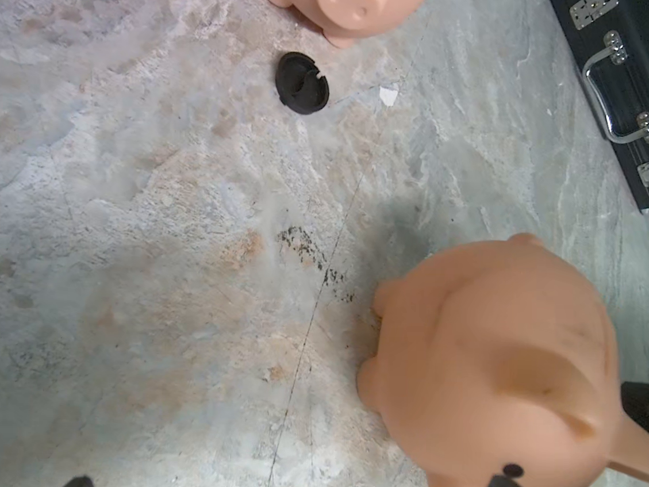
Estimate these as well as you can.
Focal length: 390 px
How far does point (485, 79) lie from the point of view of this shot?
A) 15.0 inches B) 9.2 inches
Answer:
A
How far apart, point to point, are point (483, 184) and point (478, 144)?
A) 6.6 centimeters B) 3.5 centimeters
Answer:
B
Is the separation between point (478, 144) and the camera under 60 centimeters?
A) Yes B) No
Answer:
A
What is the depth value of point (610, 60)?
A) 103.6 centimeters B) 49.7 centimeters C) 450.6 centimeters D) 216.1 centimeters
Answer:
B
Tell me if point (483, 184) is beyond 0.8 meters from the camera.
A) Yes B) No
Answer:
B
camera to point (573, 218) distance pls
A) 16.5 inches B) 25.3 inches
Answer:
A
